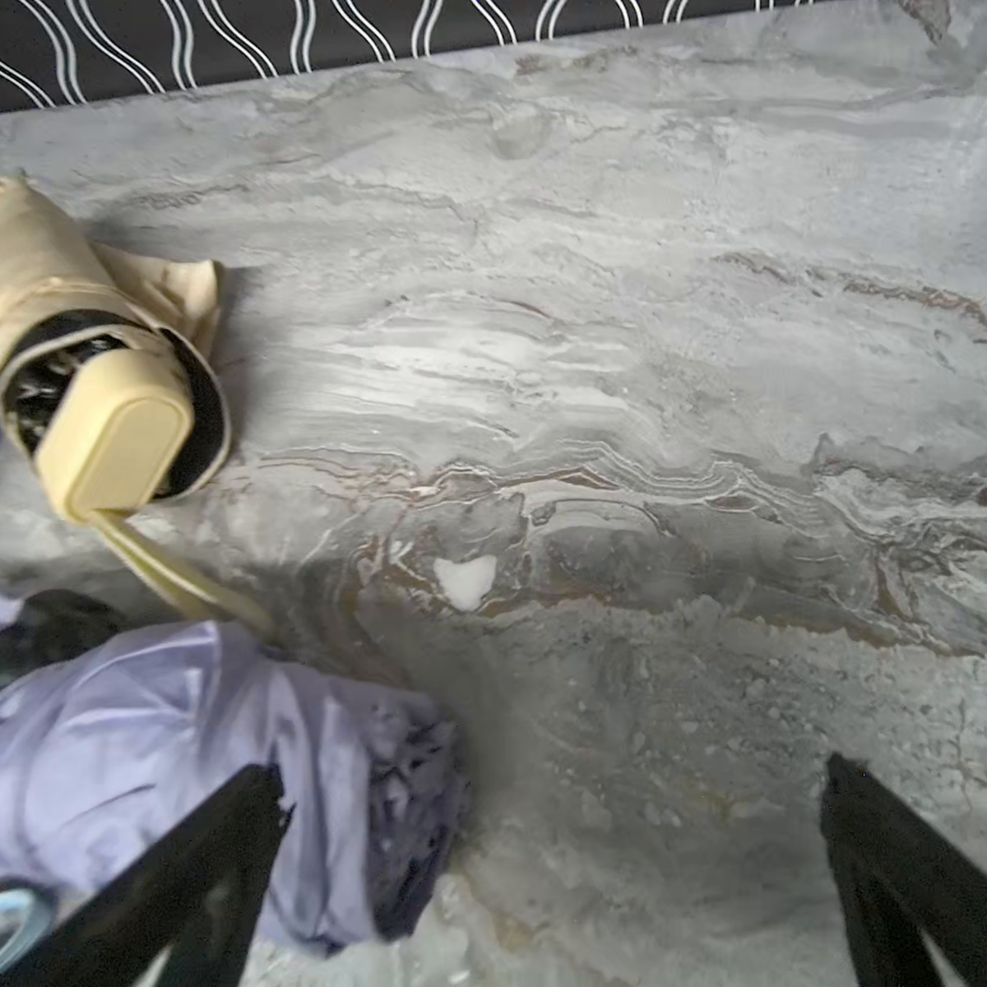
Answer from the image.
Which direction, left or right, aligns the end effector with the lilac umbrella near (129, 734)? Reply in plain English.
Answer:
Left, as far as I can tell.
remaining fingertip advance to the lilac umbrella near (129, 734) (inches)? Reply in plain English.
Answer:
Looks like 1.1 inches.
